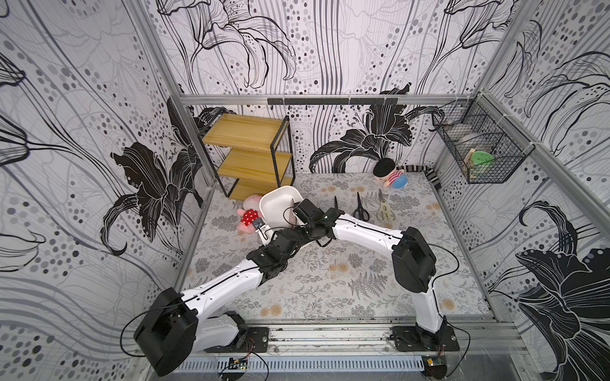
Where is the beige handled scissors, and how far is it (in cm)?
(383, 213), 106.7 cm
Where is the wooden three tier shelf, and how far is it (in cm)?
(247, 156), 106.8 cm
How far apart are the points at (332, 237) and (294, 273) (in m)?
0.324
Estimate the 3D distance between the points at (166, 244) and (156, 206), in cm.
15.9
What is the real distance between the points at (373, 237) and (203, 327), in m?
0.443
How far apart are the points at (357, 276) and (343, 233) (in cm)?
35.1
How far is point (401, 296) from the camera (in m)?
0.839
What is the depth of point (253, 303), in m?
0.830
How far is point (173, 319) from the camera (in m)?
0.475
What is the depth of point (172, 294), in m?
0.440
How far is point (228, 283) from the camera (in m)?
0.506
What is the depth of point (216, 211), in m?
1.095
